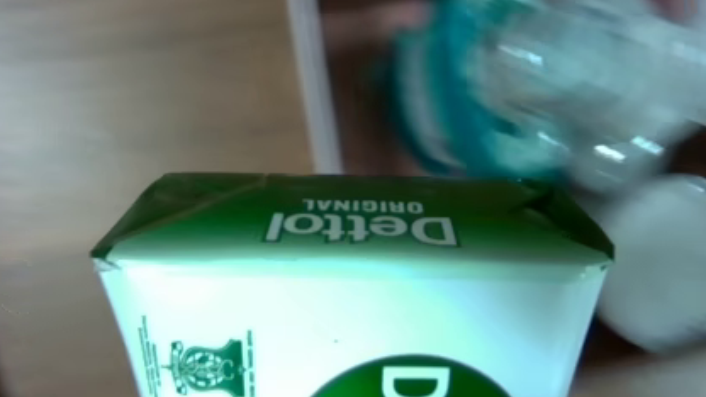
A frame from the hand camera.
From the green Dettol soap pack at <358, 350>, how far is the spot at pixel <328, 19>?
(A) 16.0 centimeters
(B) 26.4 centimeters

B

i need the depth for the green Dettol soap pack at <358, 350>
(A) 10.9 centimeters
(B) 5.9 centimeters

B

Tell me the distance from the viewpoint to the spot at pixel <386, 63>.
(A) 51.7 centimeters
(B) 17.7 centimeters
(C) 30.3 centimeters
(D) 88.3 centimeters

C

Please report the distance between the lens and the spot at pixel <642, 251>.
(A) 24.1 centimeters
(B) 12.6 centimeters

A

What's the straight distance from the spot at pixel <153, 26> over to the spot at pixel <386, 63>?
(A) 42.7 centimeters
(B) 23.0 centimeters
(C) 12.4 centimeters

C

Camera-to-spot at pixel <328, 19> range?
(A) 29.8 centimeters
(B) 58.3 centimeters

A

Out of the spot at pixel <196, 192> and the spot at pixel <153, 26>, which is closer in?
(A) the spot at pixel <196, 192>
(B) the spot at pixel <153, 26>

A

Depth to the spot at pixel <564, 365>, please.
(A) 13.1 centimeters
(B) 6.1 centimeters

B

